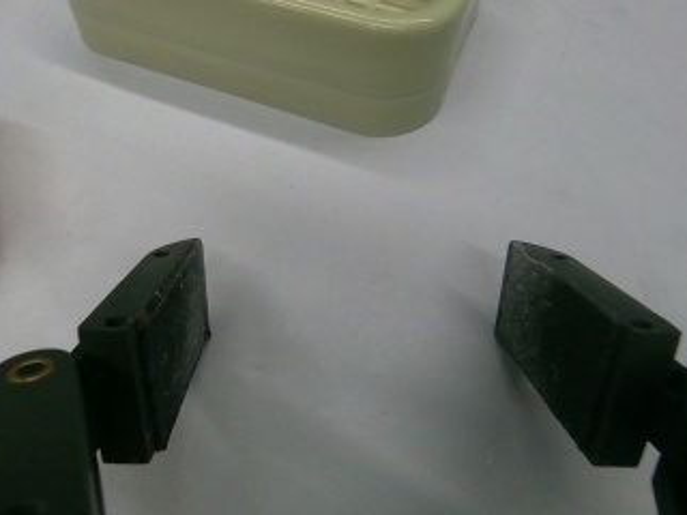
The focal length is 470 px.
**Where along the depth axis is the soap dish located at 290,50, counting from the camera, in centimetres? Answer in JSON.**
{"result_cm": 12}

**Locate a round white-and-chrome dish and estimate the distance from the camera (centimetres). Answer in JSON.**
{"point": null, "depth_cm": null}

